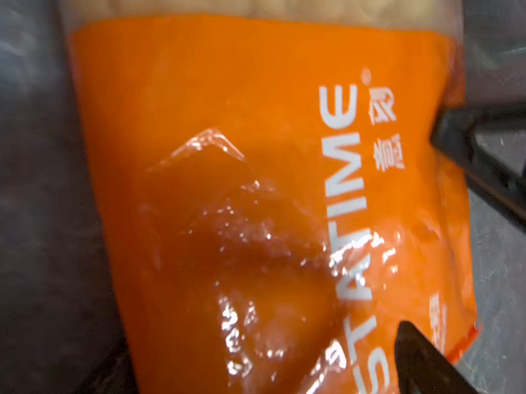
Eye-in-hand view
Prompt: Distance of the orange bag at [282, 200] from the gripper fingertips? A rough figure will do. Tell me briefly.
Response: Close to 4 centimetres.

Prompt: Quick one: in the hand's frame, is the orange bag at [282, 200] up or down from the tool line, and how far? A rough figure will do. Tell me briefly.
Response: It's 4 centimetres up in the gripper's frame.

